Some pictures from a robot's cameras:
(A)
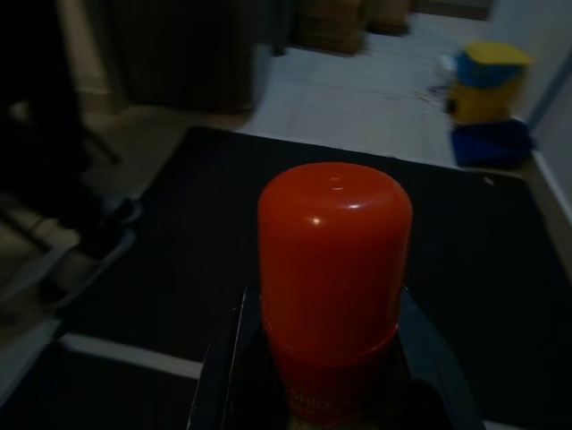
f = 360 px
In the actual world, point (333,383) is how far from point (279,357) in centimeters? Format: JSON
{"value_cm": 1.1}

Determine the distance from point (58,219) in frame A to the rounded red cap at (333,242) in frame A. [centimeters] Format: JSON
{"value_cm": 96.3}

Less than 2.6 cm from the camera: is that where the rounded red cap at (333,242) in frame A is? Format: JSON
{"value": false}

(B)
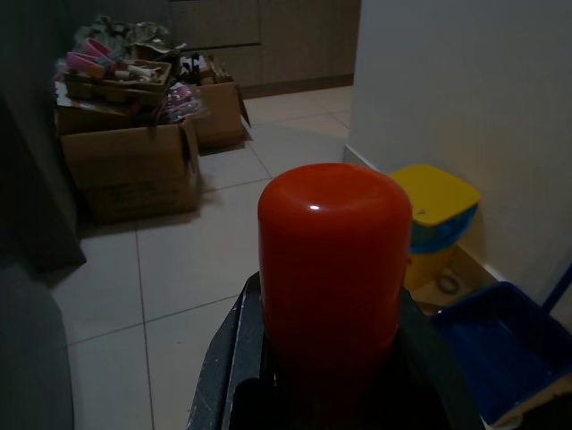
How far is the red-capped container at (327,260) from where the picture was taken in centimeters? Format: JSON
{"value_cm": 5.9}

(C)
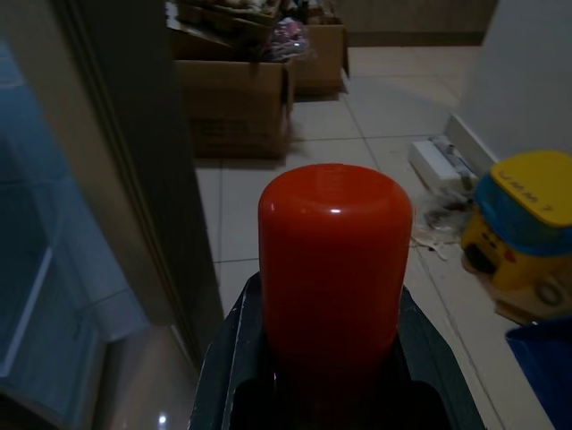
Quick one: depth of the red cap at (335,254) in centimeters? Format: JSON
{"value_cm": 5.8}

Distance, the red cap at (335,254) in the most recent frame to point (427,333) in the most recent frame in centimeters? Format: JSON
{"value_cm": 2.9}

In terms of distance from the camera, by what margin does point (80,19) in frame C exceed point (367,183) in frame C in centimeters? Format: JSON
{"value_cm": 13.2}

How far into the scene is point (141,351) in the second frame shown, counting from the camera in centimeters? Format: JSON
{"value_cm": 89.2}

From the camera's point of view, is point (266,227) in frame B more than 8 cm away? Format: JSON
{"value": false}

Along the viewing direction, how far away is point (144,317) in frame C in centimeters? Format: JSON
{"value_cm": 46.8}

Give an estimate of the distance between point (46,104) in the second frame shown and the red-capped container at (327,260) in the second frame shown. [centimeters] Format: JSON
{"value_cm": 130.0}

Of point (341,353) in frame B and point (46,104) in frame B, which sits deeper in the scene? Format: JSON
{"value": "point (46,104) in frame B"}

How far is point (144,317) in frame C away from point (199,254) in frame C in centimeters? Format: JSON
{"value_cm": 15.3}

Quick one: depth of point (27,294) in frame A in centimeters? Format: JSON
{"value_cm": 89.6}

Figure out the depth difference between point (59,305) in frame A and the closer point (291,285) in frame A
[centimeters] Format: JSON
{"value_cm": 80.2}

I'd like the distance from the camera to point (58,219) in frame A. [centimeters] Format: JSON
{"value_cm": 85.2}

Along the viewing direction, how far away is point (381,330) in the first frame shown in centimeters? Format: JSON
{"value_cm": 6.3}

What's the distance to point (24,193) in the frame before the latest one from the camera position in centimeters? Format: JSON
{"value_cm": 91.7}

